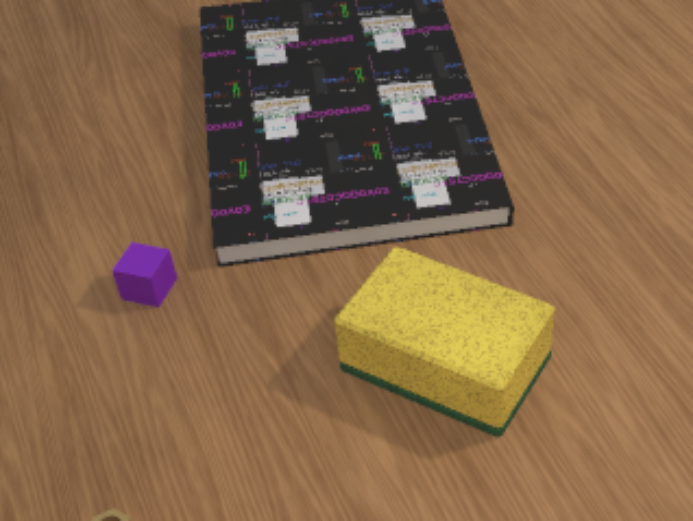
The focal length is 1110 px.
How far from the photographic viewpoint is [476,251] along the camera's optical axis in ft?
1.94

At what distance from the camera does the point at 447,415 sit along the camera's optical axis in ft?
1.69

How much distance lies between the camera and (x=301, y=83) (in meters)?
0.69

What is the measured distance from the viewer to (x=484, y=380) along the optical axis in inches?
19.02

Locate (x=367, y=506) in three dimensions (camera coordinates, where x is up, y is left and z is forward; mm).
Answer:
(-107, -9, 486)

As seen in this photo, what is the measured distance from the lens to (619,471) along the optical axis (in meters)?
0.49

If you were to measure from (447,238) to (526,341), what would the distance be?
11.9 centimetres

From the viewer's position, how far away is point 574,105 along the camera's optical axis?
677 mm

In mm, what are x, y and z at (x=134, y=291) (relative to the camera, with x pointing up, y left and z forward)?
(-16, 107, 579)

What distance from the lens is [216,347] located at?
1.835 ft

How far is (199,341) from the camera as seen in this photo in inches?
22.18

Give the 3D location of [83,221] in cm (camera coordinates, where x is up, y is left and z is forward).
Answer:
(2.2, 14.5, 63.4)

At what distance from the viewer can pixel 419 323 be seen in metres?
0.51
